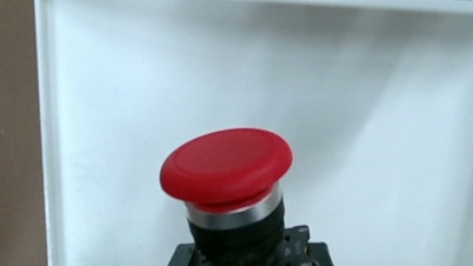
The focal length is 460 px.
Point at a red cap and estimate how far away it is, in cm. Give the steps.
Pixel: (225, 170)
Opposite edges: (161, 187), (291, 154)
Apparent size = sqrt((291 - 161)**2 + (187 - 154)**2) = 134 px
Physical size ~ 3.9 cm
Distance from the camera = focal length * physical size / apparent size = 460 * 3.9 / 134 = 13.4 cm
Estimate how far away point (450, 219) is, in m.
0.239
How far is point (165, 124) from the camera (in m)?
0.204
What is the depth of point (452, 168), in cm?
22.7
